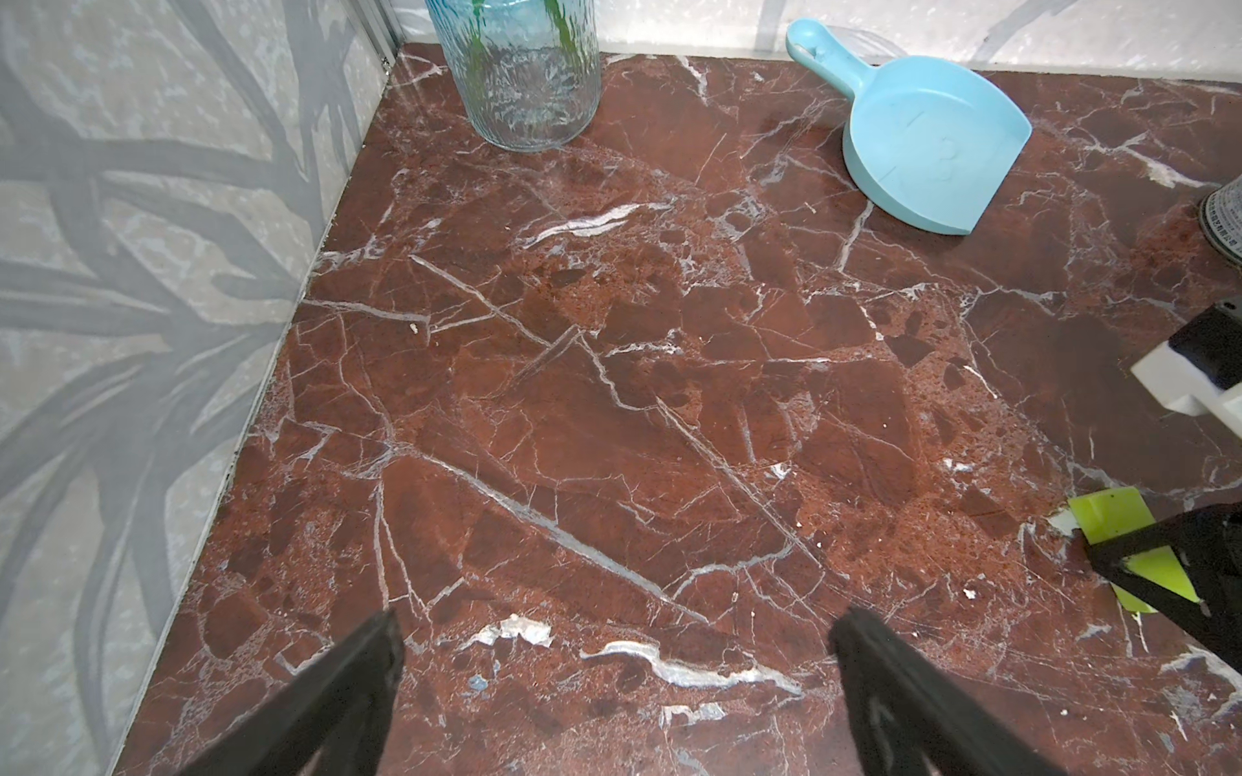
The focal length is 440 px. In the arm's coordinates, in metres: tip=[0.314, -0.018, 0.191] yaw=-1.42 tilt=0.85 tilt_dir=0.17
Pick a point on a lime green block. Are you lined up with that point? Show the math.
Lime green block: pixel (1110, 513)
Where the gripper would land if it went straight down: (626, 593)
Gap right in the image: about 0.284 m
Gap up in the image: about 0.039 m
Image right, in the arm's axes = (cos(yaw), sin(yaw)) = (cos(-1.42), sin(-1.42)) = (0.150, -0.989)
Image up, in the arm's axes = (-sin(yaw), cos(yaw)) = (0.989, 0.150)
Move = gap right * image right + gap up * image up = 0.284 * (0.150, -0.989) + 0.039 * (0.989, 0.150) = (0.081, -0.275) m
New position = tip + move = (0.314, -0.018) + (0.081, -0.275) = (0.395, -0.293) m
Length of the move = sqrt(0.081^2 + (-0.275)^2) = 0.287 m
Lined up (within 0.02 m)? 0.287 >= 0.02, so no
